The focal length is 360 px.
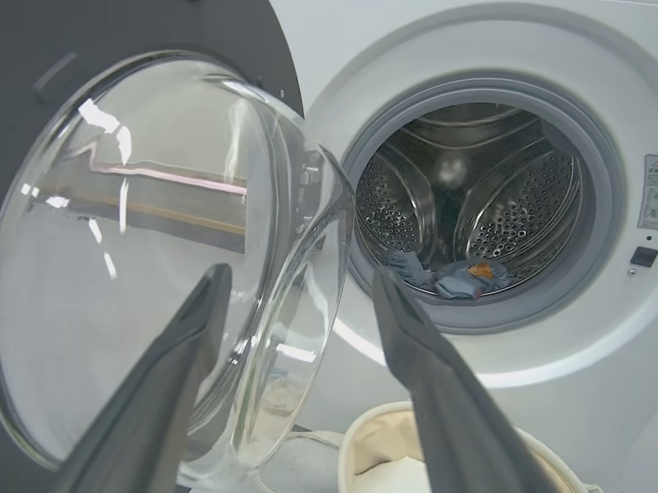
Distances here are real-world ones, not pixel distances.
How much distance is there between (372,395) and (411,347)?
57.6 cm

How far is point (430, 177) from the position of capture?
30.87 inches

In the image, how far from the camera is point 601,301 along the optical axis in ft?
1.50

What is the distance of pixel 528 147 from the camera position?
0.72m

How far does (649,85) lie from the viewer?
1.154 feet

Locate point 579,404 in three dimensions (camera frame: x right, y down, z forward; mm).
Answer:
(343, 217, 499)

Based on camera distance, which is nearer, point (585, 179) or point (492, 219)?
point (585, 179)

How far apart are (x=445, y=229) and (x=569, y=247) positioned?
363 mm

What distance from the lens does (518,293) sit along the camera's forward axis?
52.1 cm

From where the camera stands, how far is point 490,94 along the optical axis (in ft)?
1.30

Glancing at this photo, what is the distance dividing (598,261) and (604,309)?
70 millimetres

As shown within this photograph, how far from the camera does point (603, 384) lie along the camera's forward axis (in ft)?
1.56

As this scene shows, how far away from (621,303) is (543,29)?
33.9 centimetres

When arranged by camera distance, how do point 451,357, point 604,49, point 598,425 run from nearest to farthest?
point 451,357 < point 604,49 < point 598,425

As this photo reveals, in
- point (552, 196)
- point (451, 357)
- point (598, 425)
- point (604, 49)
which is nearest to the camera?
point (451, 357)

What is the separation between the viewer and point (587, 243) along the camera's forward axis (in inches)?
17.04

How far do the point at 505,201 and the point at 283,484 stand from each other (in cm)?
69.7

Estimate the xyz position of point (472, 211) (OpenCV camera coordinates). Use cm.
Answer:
(31.2, -7.6, 79.2)

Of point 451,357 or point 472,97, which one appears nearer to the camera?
point 451,357

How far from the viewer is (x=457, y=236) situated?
821 mm

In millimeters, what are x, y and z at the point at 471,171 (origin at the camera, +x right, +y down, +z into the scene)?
(299, -158, 760)

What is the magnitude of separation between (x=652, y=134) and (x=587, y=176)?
0.231 feet
